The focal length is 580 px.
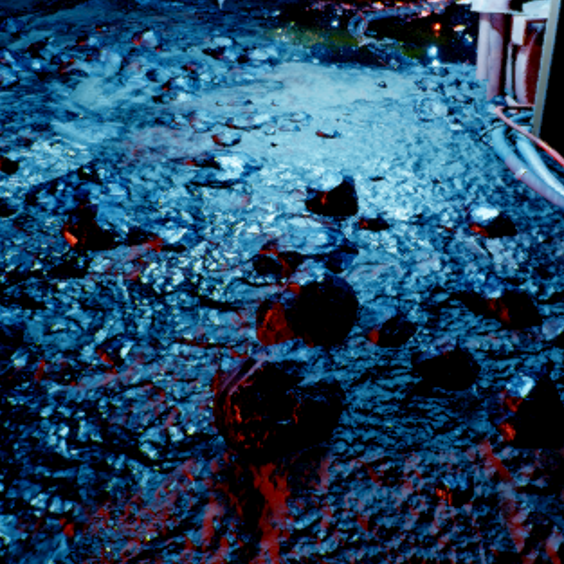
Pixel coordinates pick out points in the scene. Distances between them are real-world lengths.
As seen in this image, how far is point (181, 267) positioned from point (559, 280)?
127cm

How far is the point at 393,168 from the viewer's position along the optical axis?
2.62 meters

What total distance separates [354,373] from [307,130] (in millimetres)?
1811

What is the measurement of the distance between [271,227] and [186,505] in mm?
1103

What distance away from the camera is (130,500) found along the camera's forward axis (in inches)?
49.9

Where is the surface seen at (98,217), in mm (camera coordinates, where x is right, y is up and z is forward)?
(-581, 229, 1988)

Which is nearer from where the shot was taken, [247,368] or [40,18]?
[247,368]

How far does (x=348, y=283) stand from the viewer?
173 centimetres

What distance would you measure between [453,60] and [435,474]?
4787 millimetres

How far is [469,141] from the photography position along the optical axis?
2976mm

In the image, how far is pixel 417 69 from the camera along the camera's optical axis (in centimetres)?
450

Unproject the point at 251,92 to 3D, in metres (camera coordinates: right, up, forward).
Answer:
(-0.19, 1.24, 3.68)

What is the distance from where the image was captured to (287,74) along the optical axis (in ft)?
13.6

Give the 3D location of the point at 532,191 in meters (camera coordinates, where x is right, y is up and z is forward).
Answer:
(1.14, 0.41, 2.45)

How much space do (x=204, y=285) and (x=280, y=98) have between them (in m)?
2.05

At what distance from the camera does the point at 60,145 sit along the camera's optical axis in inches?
105

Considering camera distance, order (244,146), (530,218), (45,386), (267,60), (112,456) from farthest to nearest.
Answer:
1. (267,60)
2. (244,146)
3. (530,218)
4. (45,386)
5. (112,456)

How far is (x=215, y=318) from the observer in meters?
1.73

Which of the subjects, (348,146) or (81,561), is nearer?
(81,561)

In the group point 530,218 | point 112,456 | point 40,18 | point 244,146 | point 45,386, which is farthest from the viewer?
point 40,18

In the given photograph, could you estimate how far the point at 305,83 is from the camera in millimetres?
3863

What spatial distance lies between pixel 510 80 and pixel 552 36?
1194 mm

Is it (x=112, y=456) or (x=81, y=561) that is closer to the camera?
(x=81, y=561)
